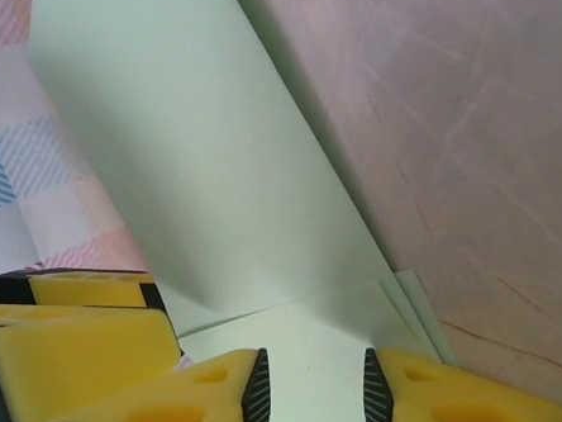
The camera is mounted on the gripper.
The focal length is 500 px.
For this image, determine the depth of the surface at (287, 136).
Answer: 90 mm.
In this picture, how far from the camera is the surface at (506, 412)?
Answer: 67 mm.
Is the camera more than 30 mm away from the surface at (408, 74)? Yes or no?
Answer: Yes.
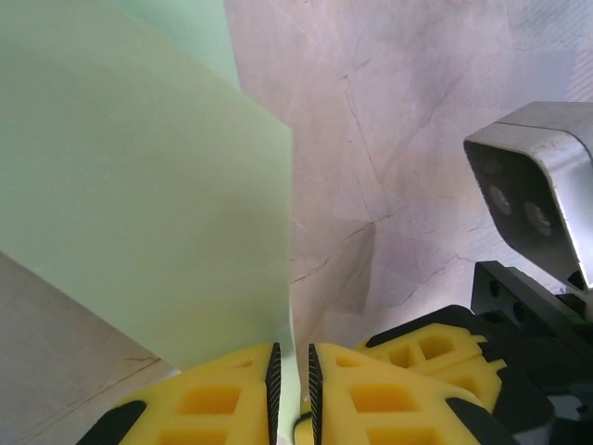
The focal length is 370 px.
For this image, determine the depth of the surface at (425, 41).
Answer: 129 mm.
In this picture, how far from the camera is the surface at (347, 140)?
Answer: 114 mm.
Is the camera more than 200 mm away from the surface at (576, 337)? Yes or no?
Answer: No.
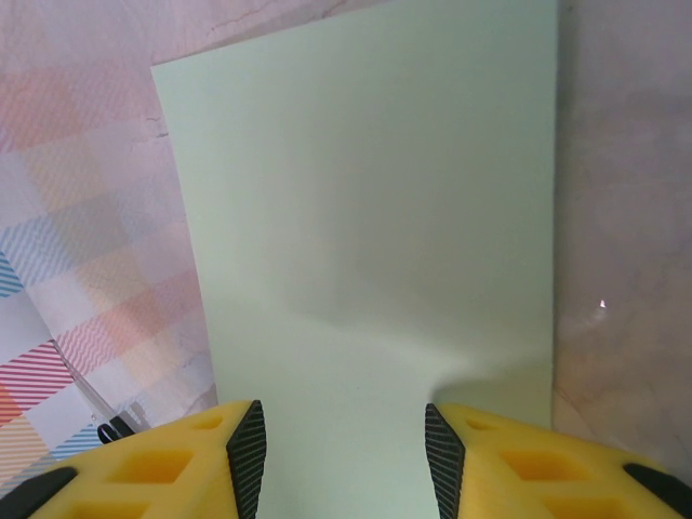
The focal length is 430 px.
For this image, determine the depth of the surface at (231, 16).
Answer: 78 mm.
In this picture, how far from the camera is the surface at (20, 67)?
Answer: 167 mm.
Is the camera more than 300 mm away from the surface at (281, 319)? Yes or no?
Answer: No.
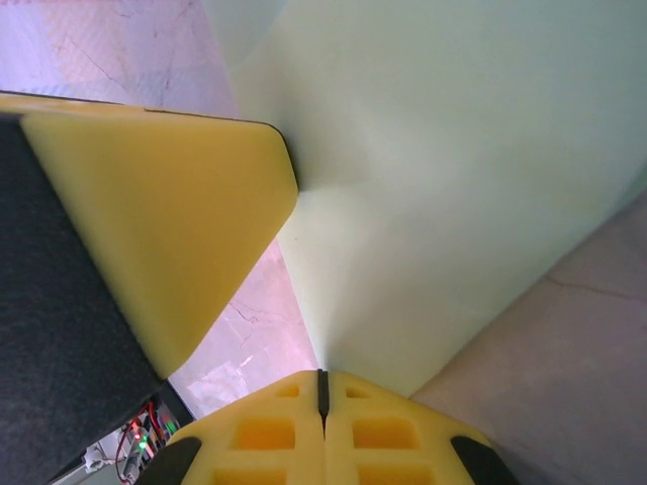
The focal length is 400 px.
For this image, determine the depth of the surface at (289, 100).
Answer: 69 mm.
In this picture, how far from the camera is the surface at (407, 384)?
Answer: 74 mm.
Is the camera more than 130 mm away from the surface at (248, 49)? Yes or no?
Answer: No.
